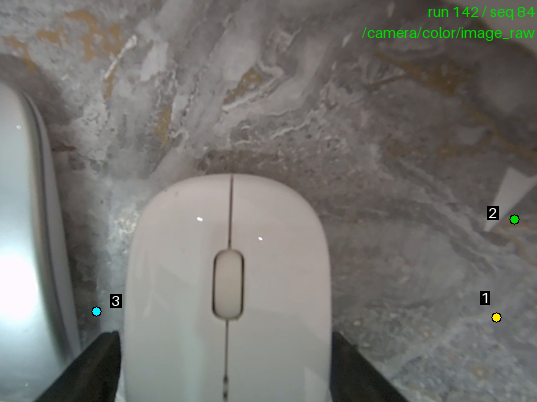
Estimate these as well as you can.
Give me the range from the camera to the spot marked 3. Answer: 9.3 cm
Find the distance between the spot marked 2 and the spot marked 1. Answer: 3.2 cm
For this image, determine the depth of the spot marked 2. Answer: 9.5 cm
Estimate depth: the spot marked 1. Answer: 10.4 cm
